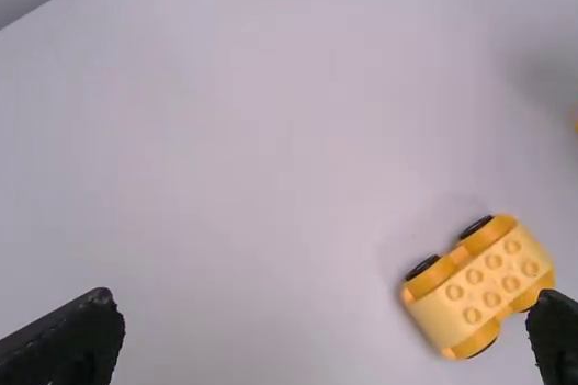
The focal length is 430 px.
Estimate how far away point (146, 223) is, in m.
0.30
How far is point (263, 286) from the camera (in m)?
0.29
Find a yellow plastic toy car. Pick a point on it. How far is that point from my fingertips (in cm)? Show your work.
Where the fingertips would meet: pixel (323, 314), depth ~ 9.5 cm
Yellow plastic toy car: pixel (459, 294), depth ~ 25.2 cm
Forward = object depth - fingertip depth = 25.2 - 9.5 = 15.7 cm
Right of the fingertips ~ 8.1 cm
Down from the fingertips ~ 4.6 cm
Total distance = sqrt(forward**2 + right**2 + down**2) = sqrt(15.7**2 + 8.1**2 + 4.6**2) = 18.3 cm
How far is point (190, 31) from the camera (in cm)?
35.4
